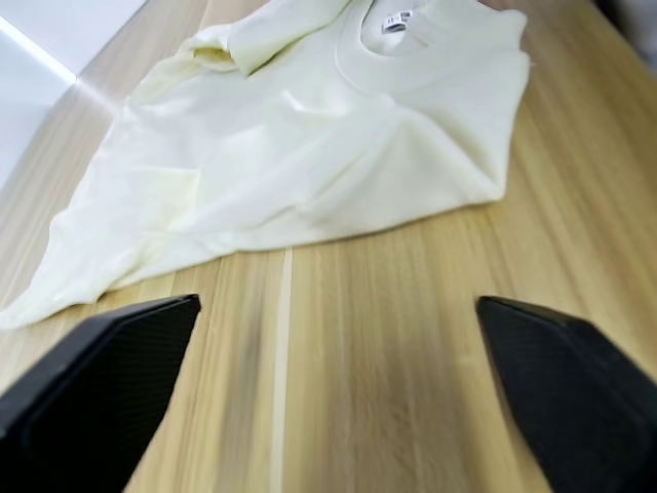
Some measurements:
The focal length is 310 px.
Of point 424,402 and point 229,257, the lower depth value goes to point 424,402.
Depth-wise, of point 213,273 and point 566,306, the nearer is point 566,306.
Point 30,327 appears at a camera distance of 26.4 cm.
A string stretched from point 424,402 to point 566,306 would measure 5.3 cm.
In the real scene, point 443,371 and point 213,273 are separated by 13.3 cm, point to point.
